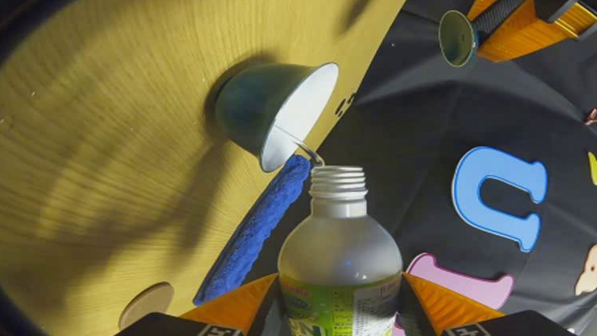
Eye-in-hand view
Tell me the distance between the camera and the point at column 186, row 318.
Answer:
It's 7.7 centimeters away.
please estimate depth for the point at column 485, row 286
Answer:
The depth is 41.7 centimeters.
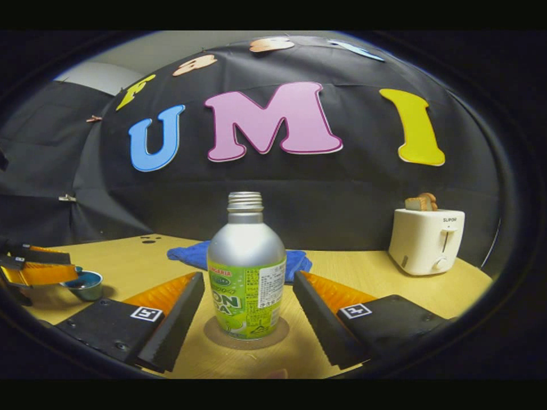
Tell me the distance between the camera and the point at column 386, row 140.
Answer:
It's 44.8 centimeters away.
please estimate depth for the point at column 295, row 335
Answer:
The depth is 16.8 centimeters.
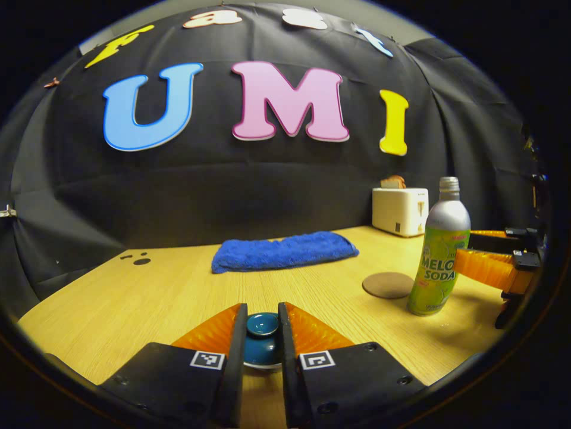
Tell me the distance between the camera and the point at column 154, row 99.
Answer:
It's 35.1 centimeters away.
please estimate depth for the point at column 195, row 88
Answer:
The depth is 38.0 centimeters.
